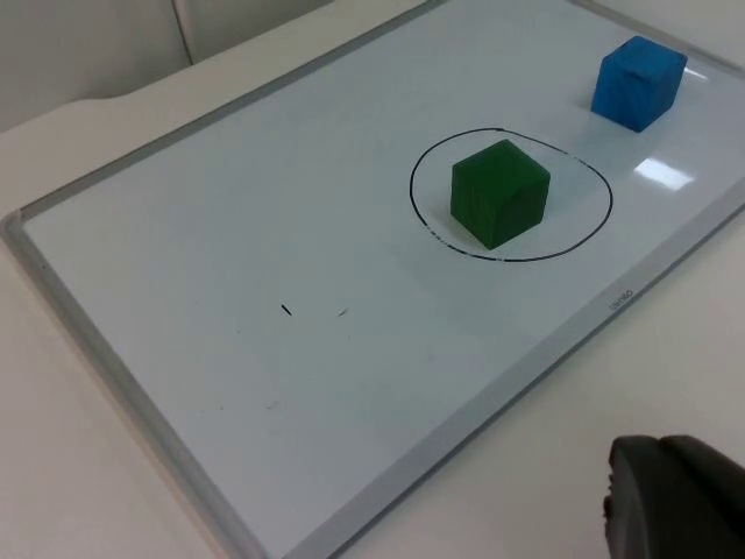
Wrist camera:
the blue cube depth (centimeters) ... 57
width (the blue cube) (centimeters) ... 7
